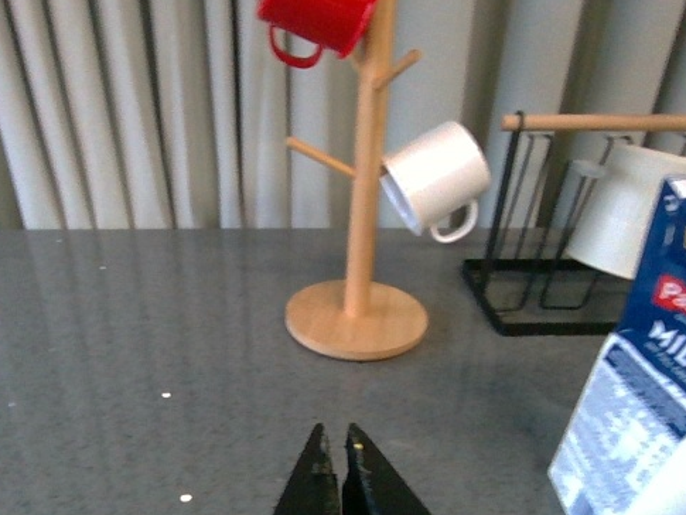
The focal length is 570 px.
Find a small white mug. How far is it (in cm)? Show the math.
Location: (436, 177)
Opposite edges: (399, 212), (484, 160)
Size in pixels = √((484 − 399)² + (212 − 160)²) = 100 px
Actual size ≈ 7.8 cm
Depth = focal length × actual size / size in pixels = 570 × 7.8 / 100 = 44.5 cm
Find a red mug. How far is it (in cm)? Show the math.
Location: (317, 7)
Opposite edges: (258, 16), (371, 16)
Size in pixels = 371 − 258 = 113 px
Actual size ≈ 7.3 cm
Depth = focal length × actual size / size in pixels = 570 × 7.3 / 113 = 36.8 cm
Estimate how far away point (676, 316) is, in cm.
25.8
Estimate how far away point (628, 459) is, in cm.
28.1
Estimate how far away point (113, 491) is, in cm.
35.0
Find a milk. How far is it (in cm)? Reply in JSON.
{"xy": [659, 388], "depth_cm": 26.7}
